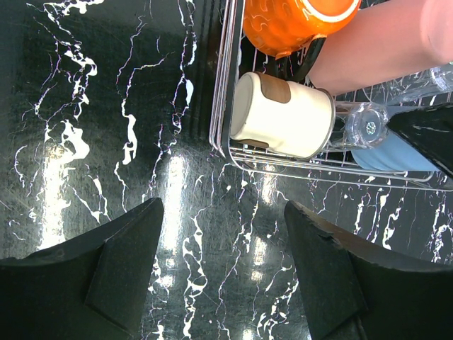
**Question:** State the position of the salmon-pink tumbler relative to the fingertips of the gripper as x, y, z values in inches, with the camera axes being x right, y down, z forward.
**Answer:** (5.6, -5.2, 3.1)

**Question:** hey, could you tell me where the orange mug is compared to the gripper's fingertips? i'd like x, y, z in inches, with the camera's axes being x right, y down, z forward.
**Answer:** (1.9, -5.9, 3.8)

